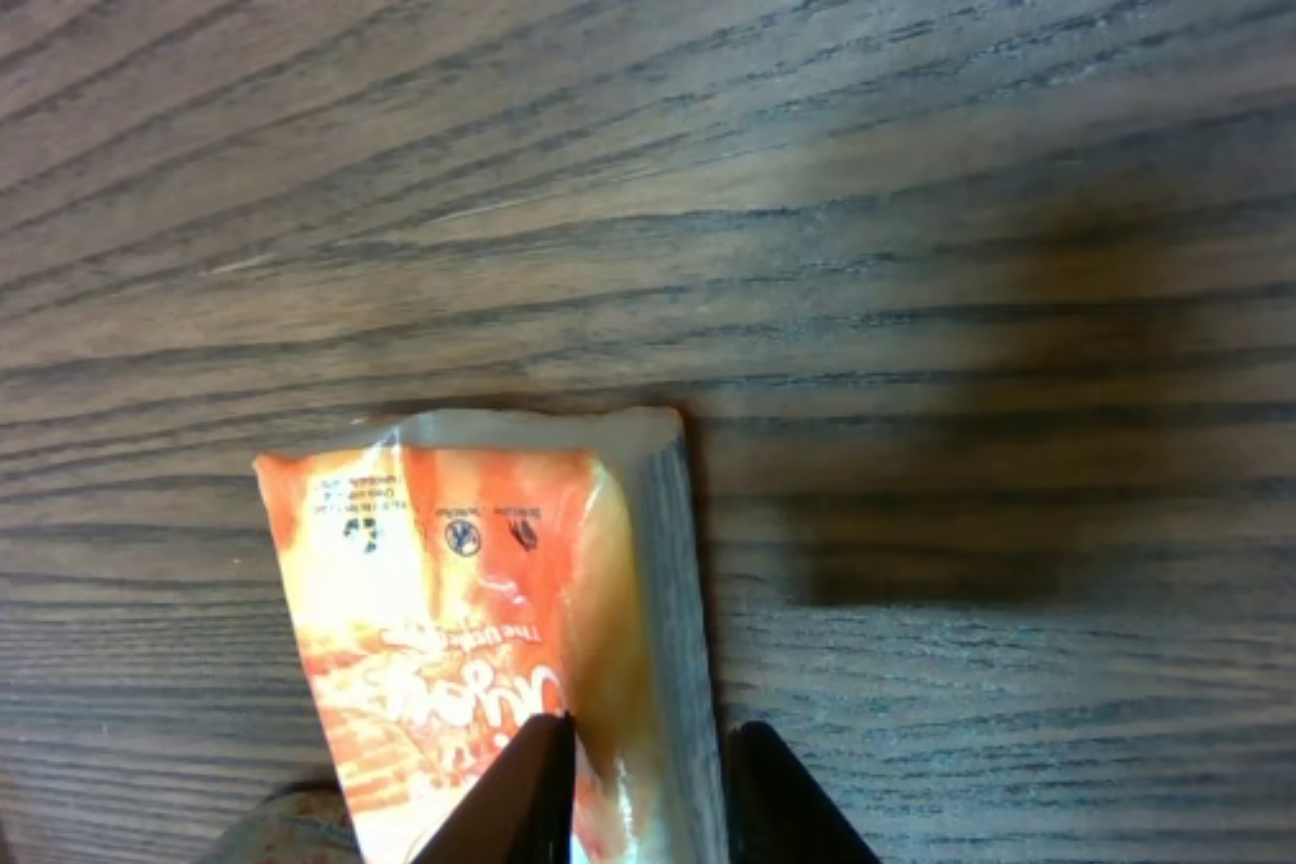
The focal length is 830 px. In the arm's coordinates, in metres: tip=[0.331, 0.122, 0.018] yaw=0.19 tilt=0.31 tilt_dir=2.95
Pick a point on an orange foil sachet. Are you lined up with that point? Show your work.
Orange foil sachet: at (461, 637)
Where the gripper would land: (666, 738)
Error right in the image ≈ -0.028 m
Error up in the image ≈ 0.008 m
Image right, in the arm's axes = (cos(yaw), sin(yaw)) = (cos(0.19), sin(0.19)) = (0.982, 0.189)
Image up, in the arm's axes = (-sin(yaw), cos(yaw)) = (-0.189, 0.982)
Move = error right × image right + error up × image up = -0.028 × (0.982, 0.189) + 0.008 × (-0.189, 0.982) = (-0.029, 0.003) m
Target = tip + move = (0.331, 0.122) + (-0.029, 0.003) = (0.302, 0.125) m
Distance to move = √((-0.029)² + 0.003²) = 0.029 m
Lined up (within 0.02 m)? 0.029 ≥ 0.02, so no
